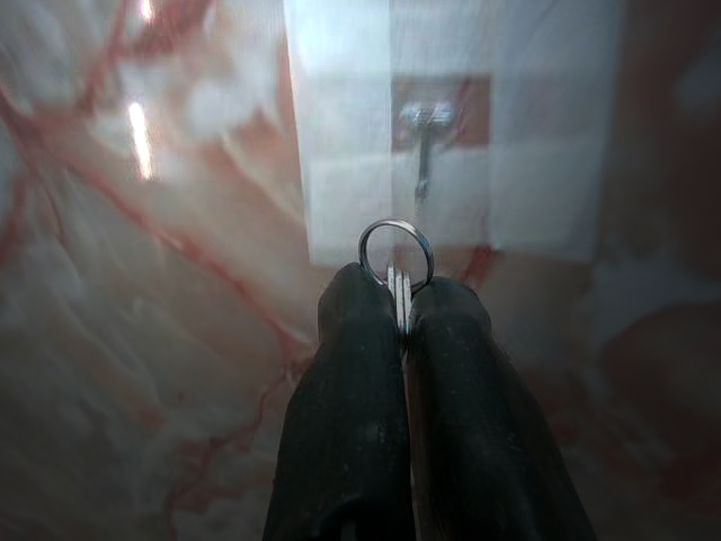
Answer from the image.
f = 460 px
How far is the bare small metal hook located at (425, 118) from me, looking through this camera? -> About 0.149m
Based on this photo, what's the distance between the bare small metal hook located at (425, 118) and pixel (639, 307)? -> About 0.100m
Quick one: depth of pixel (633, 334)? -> About 0.165m
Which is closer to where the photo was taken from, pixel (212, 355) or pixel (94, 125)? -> Pixel (94, 125)
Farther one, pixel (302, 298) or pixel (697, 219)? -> Pixel (302, 298)
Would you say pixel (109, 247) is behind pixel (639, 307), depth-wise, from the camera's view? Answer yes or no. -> Yes
